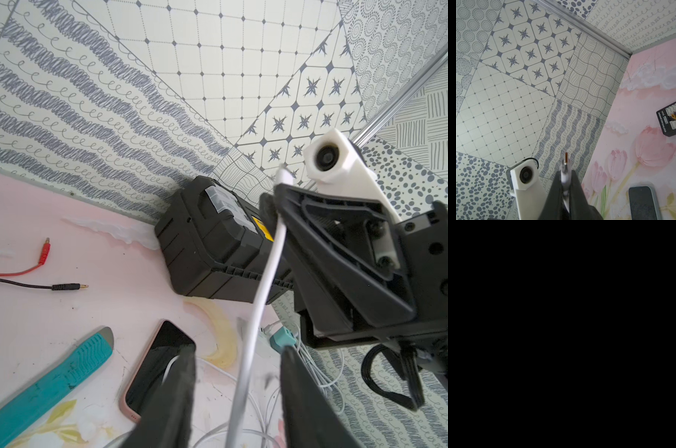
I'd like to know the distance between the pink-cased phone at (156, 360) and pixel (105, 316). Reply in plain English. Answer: I'd say 0.092 m.
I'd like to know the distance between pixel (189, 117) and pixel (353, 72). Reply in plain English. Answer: I'd say 0.453 m.
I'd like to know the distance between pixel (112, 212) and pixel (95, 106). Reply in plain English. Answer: I'd say 0.231 m.
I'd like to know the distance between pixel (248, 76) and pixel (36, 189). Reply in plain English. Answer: I'd say 0.438 m.
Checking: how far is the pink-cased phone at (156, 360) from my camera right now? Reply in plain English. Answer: 0.369 m.
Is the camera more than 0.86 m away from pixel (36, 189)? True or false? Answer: false
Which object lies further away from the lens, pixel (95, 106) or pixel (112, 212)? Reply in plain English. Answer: I think pixel (112, 212).
